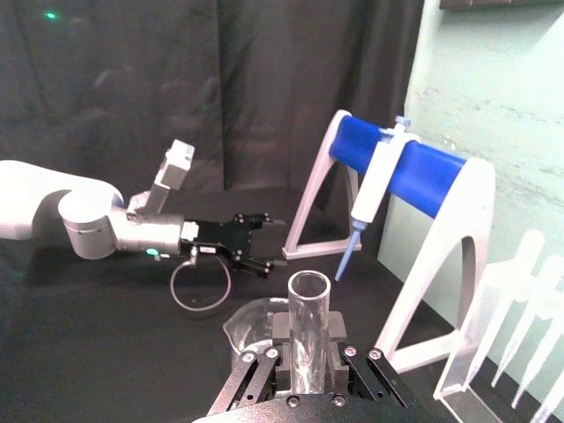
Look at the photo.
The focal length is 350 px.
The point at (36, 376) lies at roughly 40 cm from the camera.
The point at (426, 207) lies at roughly 39 cm from the camera.
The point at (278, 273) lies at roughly 61 cm from the camera.
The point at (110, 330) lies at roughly 47 cm from the camera.
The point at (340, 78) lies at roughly 88 cm from the camera.
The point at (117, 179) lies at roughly 83 cm from the camera.
